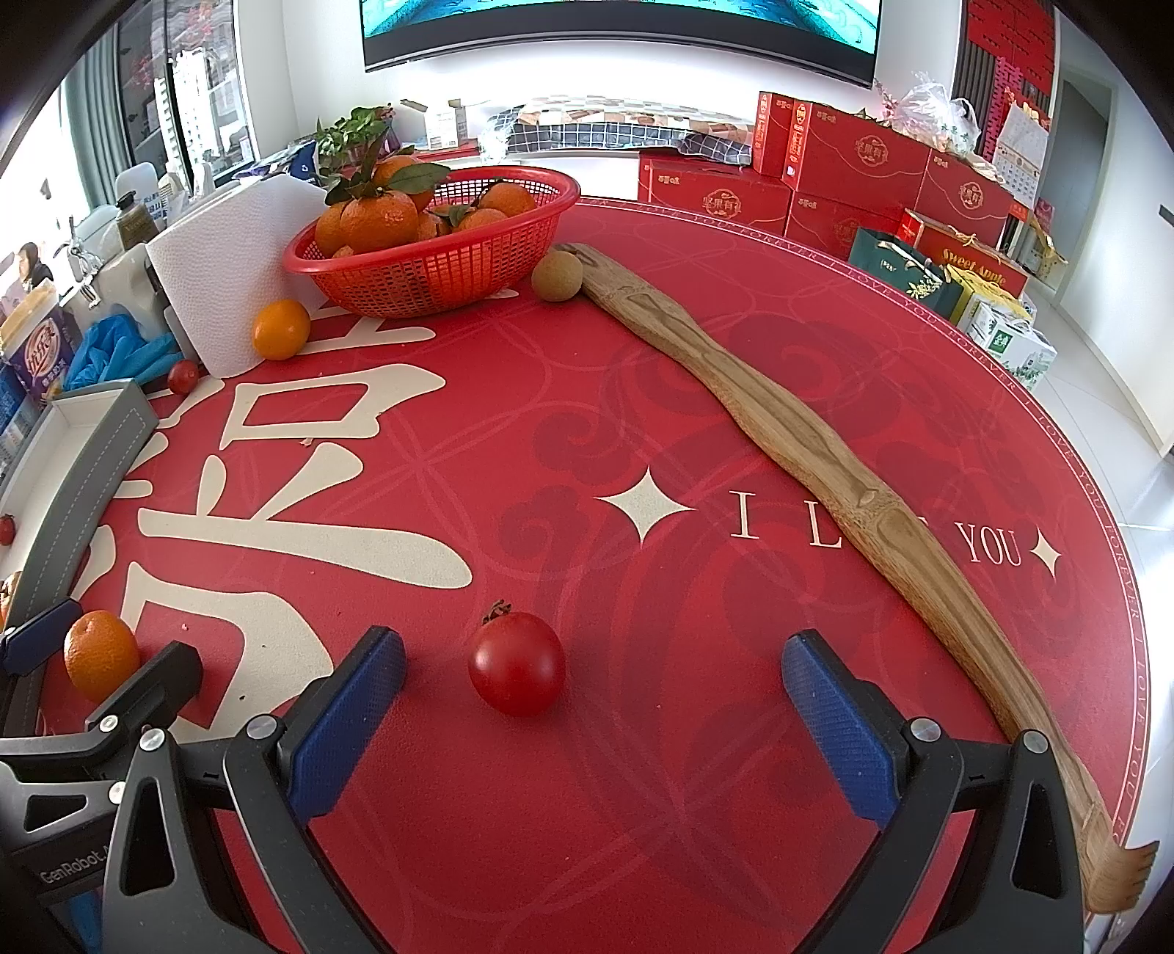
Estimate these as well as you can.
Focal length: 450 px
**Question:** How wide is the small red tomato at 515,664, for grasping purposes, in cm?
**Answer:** around 2 cm

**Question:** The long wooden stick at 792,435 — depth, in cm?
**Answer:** around 15 cm

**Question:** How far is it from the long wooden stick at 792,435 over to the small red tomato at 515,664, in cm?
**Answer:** around 12 cm

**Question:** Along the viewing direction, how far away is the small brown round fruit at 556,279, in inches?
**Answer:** around 8 in

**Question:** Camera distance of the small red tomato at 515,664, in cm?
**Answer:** around 9 cm

